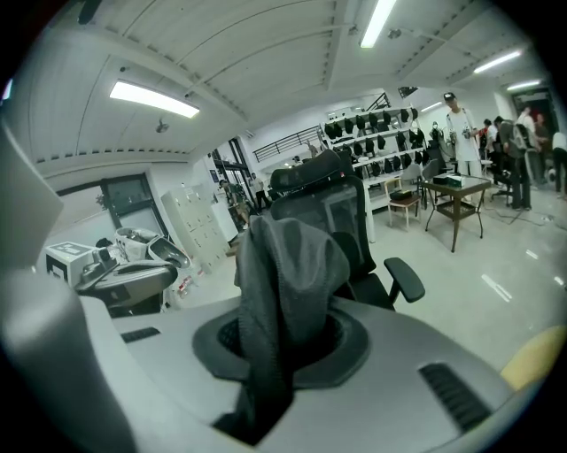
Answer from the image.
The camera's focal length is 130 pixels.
Measured in 3D, the distance from pixel (217, 293) to pixel (315, 165) is 2.1m.
distance from pixel (286, 103) to pixel (202, 241) is roughly 3.4m
Out of pixel (217, 293) and pixel (343, 237), the one further from the camera is pixel (217, 293).
The straight-line distance between pixel (343, 237) and pixel (288, 103) is 3.1m.
In camera coordinates, pixel (186, 174) has a depth of 2.9m.
Along the optical axis, pixel (286, 103) lies beyond pixel (315, 165) by 1.7m.
Pixel (202, 241) sits 2.5m from the camera.
